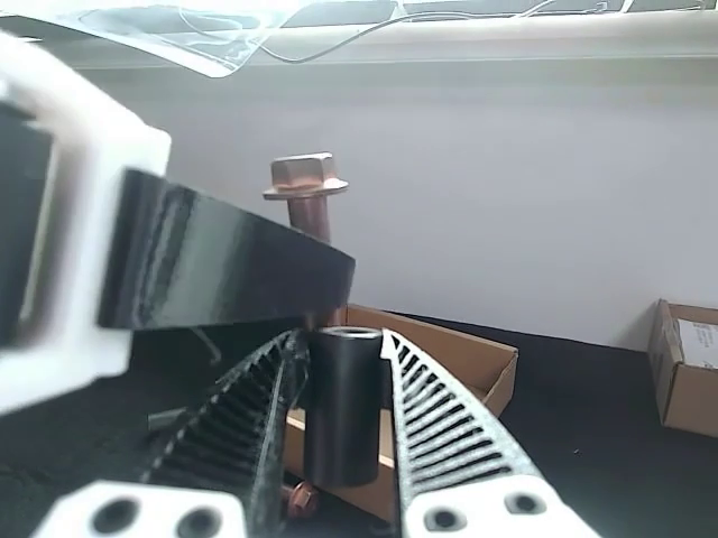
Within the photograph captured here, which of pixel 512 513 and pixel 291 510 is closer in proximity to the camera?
pixel 512 513

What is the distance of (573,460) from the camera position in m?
0.332

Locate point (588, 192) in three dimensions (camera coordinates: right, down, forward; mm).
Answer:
(198, -59, 431)

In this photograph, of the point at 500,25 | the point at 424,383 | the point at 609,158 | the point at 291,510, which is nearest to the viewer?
the point at 424,383

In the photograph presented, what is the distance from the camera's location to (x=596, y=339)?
18.53 inches

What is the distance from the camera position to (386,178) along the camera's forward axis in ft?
1.614

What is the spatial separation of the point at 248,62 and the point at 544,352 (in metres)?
0.372

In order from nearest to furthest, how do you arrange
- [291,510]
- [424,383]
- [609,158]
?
[424,383] < [291,510] < [609,158]

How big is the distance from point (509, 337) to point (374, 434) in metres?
0.389

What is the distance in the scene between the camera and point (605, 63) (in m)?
0.390

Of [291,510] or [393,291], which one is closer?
[291,510]

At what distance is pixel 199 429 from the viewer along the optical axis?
94mm

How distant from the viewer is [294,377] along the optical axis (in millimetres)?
121

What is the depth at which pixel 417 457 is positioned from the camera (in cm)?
8.9

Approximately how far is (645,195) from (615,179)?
0.087 ft

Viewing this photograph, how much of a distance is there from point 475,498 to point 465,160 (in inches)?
16.15

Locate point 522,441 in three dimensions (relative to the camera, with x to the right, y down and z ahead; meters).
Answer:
(0.115, 0.123, 0.350)

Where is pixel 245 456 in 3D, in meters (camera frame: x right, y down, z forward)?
(-0.019, 0.035, 0.091)

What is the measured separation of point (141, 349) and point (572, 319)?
401mm

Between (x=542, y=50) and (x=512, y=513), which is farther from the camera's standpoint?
(x=542, y=50)

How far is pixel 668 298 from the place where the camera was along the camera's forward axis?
0.437m

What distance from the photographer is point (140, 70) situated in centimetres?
55.3

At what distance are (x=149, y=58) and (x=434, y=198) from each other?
31.7cm
